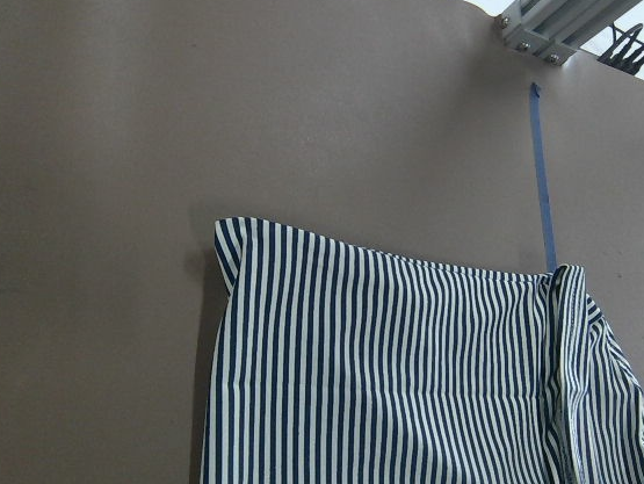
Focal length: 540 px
Query: How much farther off is the surface at (547, 268) than the surface at (288, 277) in millimeters? Answer in JSON.
Result: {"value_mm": 92}
Query: Given the aluminium post at (579, 2) and the surface at (164, 447), return the one closer to the camera. Answer in JSON.
Result: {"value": "surface at (164, 447)"}
Query: How far is the surface at (392, 63) from where the picture was taken in millimeters? Answer in JSON.
Result: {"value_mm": 399}
Query: Any idea how far the aluminium post at (579, 2) is from the surface at (164, 447) in millimeters? Answer in JSON.
Result: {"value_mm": 416}
Query: what depth is the surface at (315, 334) at
Give it in millimeters. Answer in JSON.
Result: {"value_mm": 310}
Query: the surface at (2, 86) further than 700 millimetres from cam
Answer in JSON.
Result: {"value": false}
Query: What's the camera depth reading for the surface at (168, 246) in millimeters? Answer in JSON.
Result: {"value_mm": 295}
